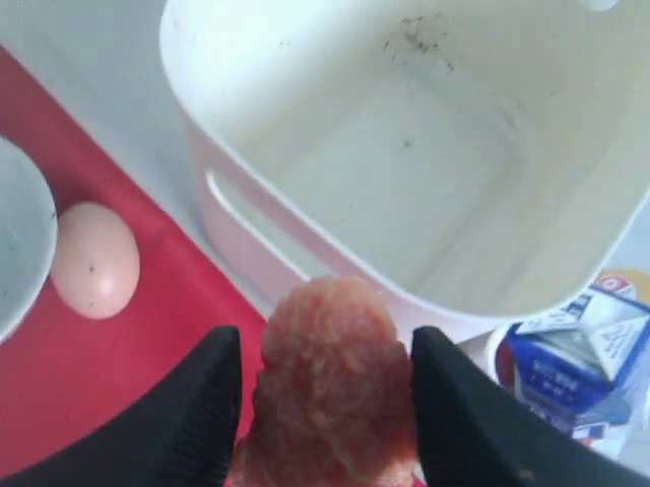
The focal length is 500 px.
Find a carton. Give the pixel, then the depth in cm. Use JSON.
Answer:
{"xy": [573, 344], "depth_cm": 19.9}

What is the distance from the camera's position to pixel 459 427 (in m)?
0.086

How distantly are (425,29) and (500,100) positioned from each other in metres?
0.076

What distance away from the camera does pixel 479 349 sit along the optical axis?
209 mm

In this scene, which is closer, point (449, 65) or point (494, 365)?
point (494, 365)

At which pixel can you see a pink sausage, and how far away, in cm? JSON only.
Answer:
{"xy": [325, 344], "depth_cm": 10.5}

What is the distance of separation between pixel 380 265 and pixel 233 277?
0.292ft

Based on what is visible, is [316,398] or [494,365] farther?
[494,365]

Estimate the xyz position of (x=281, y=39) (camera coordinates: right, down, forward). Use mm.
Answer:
(-22, -98, 267)

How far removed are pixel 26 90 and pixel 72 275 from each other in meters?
0.141

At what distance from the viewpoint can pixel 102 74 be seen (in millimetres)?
329

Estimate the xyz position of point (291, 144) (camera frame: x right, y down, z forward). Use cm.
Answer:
(-2.0, -5.2, 32.9)

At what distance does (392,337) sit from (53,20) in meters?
0.343

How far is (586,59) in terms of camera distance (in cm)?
31.1

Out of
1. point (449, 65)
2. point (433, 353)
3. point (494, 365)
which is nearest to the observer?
point (433, 353)

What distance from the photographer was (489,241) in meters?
0.325

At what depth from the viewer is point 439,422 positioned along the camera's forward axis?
97 millimetres

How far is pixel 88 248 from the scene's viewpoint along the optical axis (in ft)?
0.798

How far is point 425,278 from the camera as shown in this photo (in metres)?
0.306
